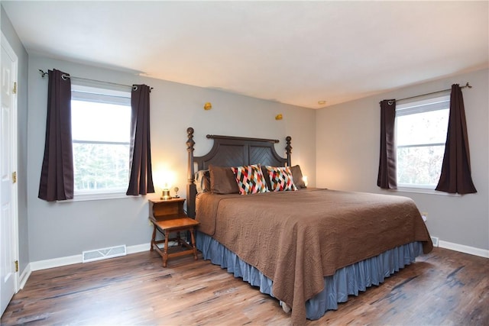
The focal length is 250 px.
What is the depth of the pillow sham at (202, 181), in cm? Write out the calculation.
Opposite edges: (201, 170), (203, 192)
True size ≈ 31.4 cm
Apparent size = √((203 − 201)² + (192 − 170)²) = 22 px
Distance = focal length × true size / apparent size = 250 × 31.4 / 22 = 356.8 cm
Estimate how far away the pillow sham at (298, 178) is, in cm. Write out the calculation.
Opposite edges: (294, 165), (301, 188)
True size ≈ 40.4 cm
Apparent size = √((301 − 294)² + (188 − 165)²) = 24 px
Distance = focal length × true size / apparent size = 250 × 40.4 / 24 = 420.8 cm
